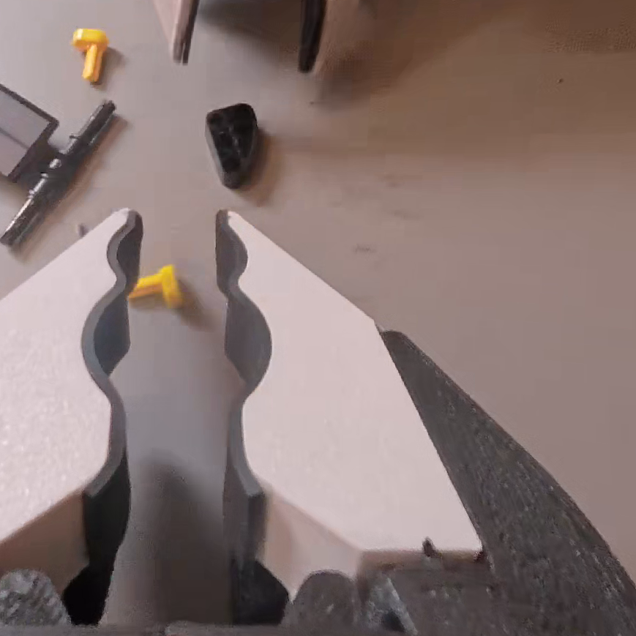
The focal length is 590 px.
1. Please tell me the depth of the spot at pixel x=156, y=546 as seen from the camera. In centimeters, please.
14.5
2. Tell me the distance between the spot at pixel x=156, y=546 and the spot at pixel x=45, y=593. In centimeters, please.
9.4
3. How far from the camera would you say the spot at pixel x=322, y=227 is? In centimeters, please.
17.7
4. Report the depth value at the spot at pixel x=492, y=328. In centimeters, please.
17.9
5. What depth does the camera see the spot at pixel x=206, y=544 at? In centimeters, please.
14.7
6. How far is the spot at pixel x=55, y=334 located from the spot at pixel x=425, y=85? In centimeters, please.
15.4
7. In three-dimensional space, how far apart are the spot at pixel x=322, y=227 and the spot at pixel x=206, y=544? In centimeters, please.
9.2
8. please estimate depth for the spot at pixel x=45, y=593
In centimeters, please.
5.6
